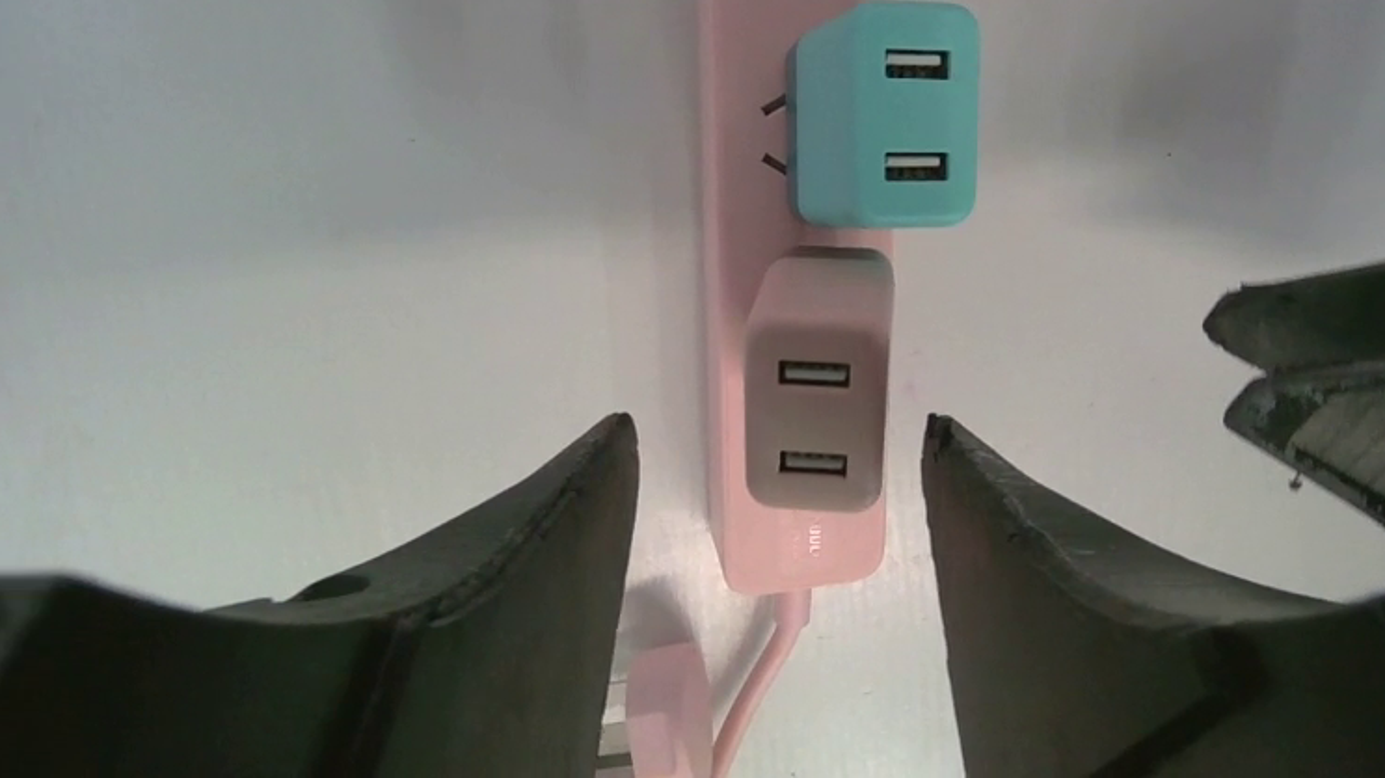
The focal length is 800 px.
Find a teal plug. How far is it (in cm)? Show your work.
Location: (885, 66)
Endpoints: (884, 2), (884, 228)
Span in pixels = 228 - 2 = 226 px
Actual span ≈ 3.9 cm
Distance = focal length × actual span / span in pixels = 800 × 3.9 / 226 = 13.8 cm
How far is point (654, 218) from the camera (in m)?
0.207
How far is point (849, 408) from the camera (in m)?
0.142
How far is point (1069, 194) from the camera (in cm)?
23.6
